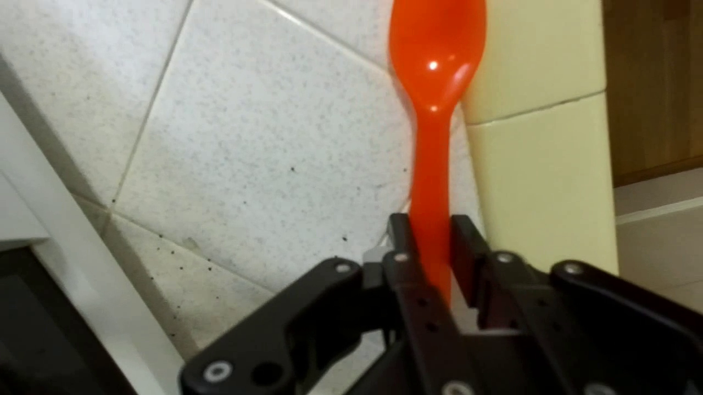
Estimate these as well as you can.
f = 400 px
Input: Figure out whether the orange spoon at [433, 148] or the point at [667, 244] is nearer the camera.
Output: orange spoon at [433, 148]
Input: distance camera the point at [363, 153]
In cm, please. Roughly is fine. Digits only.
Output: 16
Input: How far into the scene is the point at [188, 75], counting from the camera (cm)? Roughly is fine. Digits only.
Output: 16
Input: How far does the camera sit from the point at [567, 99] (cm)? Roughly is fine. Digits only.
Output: 15
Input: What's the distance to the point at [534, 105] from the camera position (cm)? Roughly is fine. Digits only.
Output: 15
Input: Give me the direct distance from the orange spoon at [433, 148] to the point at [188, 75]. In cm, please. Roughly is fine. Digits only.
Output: 10
